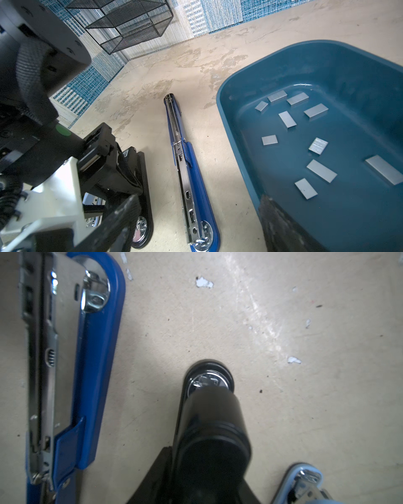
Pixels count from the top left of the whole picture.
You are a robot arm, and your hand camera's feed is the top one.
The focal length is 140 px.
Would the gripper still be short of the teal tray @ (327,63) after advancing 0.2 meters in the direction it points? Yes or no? no
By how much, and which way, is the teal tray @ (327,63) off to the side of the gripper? From here, 0.173 meters to the right.
